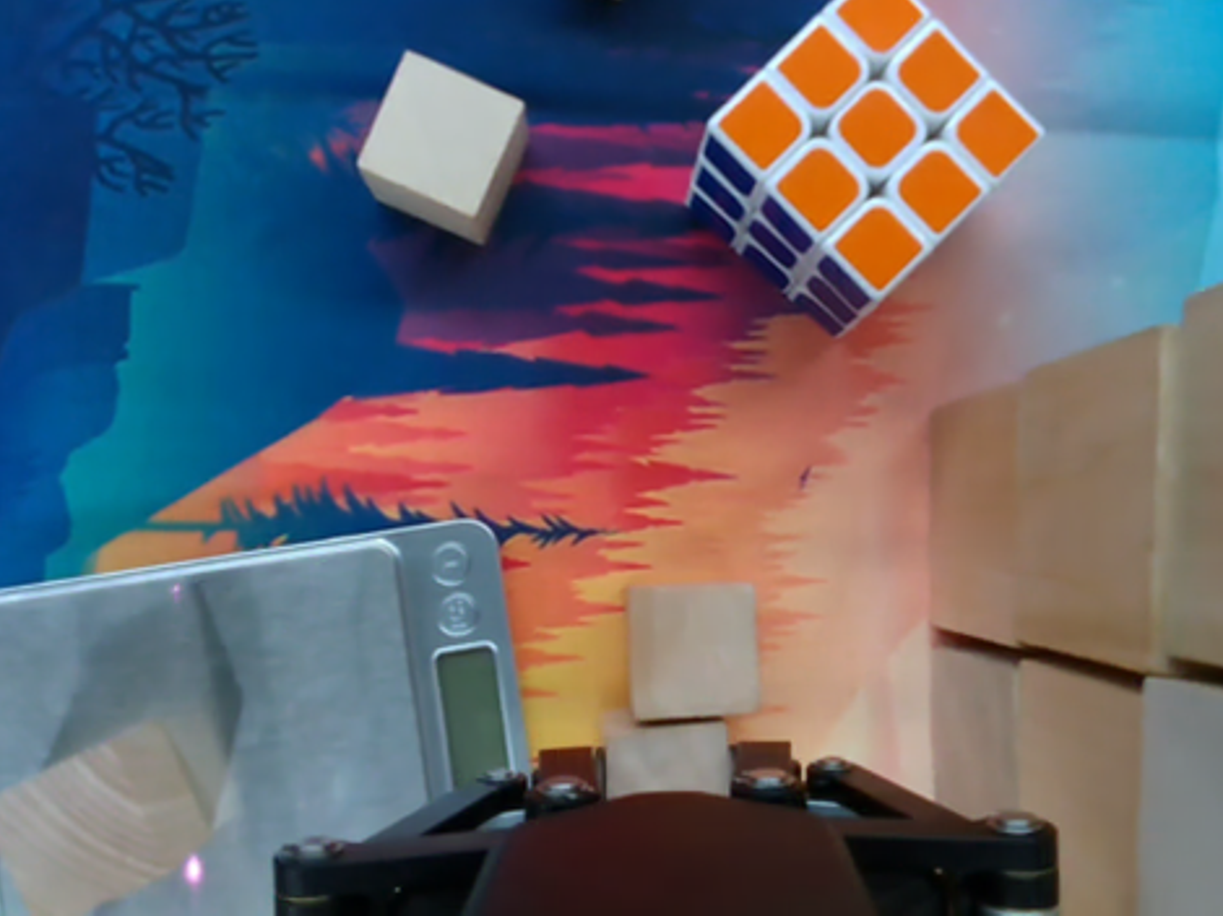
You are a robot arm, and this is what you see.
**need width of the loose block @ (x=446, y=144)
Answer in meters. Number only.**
0.034

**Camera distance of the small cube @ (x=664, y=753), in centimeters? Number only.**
27.1

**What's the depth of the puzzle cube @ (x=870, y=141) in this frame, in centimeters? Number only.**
26.2

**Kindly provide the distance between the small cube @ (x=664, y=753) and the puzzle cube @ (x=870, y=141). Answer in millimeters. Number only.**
146

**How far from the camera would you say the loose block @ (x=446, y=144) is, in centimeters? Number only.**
27.9

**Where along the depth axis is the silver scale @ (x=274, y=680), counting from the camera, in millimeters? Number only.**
283

